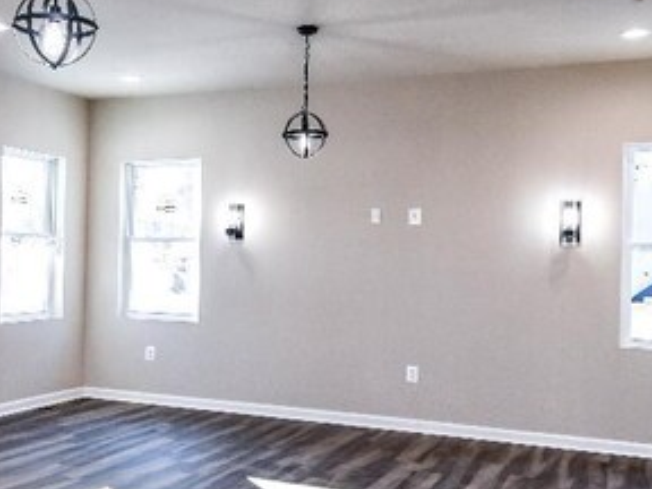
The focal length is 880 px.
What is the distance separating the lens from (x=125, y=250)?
8.02 meters

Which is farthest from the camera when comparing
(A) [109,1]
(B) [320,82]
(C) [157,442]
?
(B) [320,82]

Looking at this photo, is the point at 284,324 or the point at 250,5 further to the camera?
the point at 284,324

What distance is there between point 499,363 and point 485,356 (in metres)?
0.11

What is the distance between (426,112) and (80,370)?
3.89 meters

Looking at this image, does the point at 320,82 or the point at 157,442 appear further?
the point at 320,82

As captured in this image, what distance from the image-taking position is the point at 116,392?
792cm

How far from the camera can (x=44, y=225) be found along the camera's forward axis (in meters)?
7.64

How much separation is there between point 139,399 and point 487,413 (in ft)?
10.2

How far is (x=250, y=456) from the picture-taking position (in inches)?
229

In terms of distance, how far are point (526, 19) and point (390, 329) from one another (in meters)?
2.63

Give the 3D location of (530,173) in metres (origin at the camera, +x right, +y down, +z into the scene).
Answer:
(1.49, -0.52, 6.76)

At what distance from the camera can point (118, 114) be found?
8.03 m

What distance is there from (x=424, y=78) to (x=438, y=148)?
1.86ft

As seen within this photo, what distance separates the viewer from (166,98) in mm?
7869

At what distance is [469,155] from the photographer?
6930 mm

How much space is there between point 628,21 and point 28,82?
4.57m

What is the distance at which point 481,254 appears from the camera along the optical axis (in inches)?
270

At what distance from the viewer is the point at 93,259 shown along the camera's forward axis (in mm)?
8053

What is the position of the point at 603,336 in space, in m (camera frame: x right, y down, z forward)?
(1.97, 0.67, 6.53)

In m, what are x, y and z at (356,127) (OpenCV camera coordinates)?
(0.23, -0.93, 7.27)

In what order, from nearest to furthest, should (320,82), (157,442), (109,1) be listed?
(109,1)
(157,442)
(320,82)
